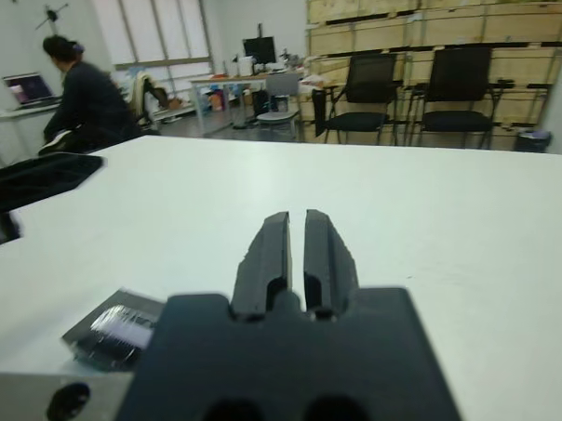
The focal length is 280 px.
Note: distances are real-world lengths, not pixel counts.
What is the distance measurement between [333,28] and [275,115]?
1.10m

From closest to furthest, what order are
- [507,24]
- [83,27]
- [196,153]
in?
1. [196,153]
2. [507,24]
3. [83,27]

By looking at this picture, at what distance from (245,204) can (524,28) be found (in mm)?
2983

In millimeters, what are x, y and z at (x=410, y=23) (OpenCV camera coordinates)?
(1189, -1711, 2560)

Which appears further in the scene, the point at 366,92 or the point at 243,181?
the point at 366,92

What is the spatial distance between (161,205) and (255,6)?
497.5 centimetres

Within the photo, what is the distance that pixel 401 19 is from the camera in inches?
102.26

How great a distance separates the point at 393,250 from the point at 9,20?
4.34 m

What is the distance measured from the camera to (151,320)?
0.708 feet

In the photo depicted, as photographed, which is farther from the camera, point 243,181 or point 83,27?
point 83,27

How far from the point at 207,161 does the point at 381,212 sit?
417mm

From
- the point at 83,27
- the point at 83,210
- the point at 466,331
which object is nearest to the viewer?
the point at 466,331

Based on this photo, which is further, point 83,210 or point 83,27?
point 83,27

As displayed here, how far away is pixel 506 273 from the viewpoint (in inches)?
9.53

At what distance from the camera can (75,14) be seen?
3.40 metres

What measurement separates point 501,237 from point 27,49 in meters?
4.40

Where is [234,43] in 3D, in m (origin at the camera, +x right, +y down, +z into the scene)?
(-0.779, -2.798, 4.854)

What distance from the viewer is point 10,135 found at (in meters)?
2.97

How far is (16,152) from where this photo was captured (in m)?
3.03

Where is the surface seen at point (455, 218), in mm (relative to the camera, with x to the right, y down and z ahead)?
(216, 10, 331)

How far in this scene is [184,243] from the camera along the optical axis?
1.150 feet

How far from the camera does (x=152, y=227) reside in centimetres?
39.3

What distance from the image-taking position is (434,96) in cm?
238.7
